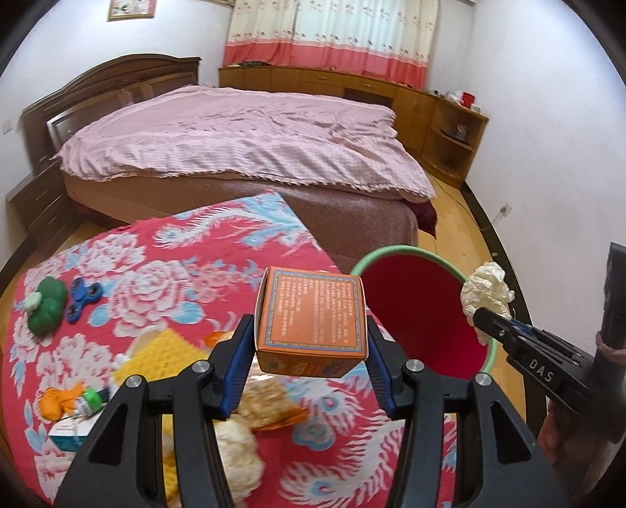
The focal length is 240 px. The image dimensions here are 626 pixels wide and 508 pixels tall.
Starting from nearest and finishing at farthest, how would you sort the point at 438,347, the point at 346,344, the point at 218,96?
the point at 346,344, the point at 438,347, the point at 218,96

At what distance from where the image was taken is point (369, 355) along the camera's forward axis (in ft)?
0.313

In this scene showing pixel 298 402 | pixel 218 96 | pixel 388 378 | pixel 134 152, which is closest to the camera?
pixel 388 378

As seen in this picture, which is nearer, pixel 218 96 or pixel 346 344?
pixel 346 344

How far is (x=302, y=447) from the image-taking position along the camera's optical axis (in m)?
0.152

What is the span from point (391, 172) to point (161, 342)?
647 mm

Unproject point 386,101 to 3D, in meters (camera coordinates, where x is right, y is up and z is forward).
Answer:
(0.882, 1.824, 2.248)

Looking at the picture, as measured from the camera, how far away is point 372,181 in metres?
0.615

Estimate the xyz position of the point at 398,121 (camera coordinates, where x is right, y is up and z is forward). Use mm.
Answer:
(1003, 1562, 2292)

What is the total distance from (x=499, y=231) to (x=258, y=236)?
1.650 m

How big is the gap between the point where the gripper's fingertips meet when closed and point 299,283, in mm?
29

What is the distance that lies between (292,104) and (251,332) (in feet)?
5.304

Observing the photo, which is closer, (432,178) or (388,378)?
(388,378)

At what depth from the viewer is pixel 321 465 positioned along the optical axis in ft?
0.462

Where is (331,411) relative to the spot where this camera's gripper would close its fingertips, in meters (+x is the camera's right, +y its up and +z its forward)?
(0.019, -0.097, 0.046)

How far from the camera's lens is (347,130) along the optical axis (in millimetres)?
890

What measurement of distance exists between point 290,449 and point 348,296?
0.477 feet

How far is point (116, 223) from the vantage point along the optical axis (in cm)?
93.6

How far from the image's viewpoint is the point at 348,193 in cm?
63.5

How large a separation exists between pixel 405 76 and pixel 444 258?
2.469 metres

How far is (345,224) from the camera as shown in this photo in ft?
2.138

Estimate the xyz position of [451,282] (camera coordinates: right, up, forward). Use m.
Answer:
(0.239, -0.041, 0.355)

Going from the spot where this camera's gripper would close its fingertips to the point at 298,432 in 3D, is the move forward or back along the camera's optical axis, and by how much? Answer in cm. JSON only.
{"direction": "forward", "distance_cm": 3.1}

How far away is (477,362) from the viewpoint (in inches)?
10.16

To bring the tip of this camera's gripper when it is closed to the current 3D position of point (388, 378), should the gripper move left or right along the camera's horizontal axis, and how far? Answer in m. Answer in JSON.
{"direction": "right", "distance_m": 0.027}

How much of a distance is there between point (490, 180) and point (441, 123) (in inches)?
36.36
